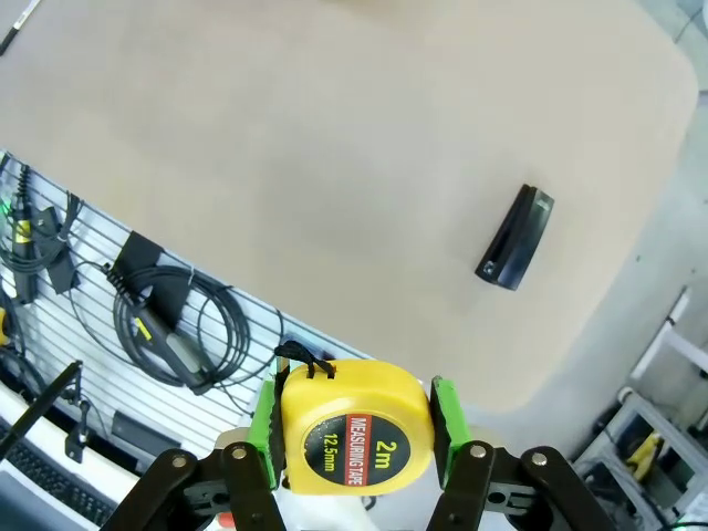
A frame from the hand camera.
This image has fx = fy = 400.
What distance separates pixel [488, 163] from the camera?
41.6 cm
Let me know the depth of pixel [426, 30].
37.2 cm
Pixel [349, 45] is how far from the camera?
37.7 cm
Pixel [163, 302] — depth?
59.3 cm
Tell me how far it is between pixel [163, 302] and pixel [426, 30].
53.9 cm
